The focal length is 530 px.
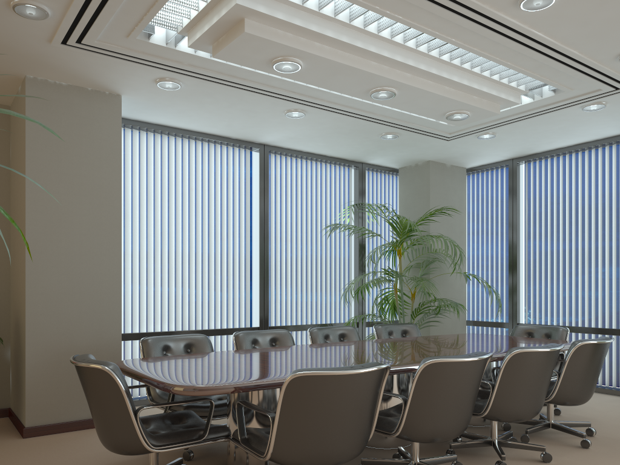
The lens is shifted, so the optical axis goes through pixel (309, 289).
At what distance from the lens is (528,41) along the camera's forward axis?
12.6 feet

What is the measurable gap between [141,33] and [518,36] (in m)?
2.68

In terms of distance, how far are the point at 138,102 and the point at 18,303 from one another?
2181mm

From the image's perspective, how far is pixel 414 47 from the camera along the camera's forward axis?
398cm

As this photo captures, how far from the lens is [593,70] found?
4.36 m

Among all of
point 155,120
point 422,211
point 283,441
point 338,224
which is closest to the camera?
point 283,441

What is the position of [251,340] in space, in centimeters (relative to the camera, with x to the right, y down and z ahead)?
(-54, 47, 493)

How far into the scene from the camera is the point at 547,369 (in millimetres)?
3672

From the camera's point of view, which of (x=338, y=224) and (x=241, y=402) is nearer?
(x=241, y=402)

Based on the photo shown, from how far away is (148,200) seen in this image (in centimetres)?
585

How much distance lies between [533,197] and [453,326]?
6.86 ft

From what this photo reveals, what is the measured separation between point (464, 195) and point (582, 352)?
13.8 ft

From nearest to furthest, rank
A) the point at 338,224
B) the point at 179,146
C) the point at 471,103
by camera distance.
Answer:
1. the point at 471,103
2. the point at 179,146
3. the point at 338,224

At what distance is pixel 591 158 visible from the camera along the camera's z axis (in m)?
6.63

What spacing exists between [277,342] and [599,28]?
356cm

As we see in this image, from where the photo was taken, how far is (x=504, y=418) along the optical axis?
12.0 ft

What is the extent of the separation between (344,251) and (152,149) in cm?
296

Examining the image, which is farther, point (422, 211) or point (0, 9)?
point (422, 211)

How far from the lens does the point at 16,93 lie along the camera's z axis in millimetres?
4889

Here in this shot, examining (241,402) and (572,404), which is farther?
(572,404)

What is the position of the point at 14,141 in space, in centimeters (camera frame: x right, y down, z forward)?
(-278, -138, 502)

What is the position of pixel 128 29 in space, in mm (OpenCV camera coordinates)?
(-1253, -1796, 3688)

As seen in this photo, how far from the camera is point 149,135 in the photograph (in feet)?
19.2
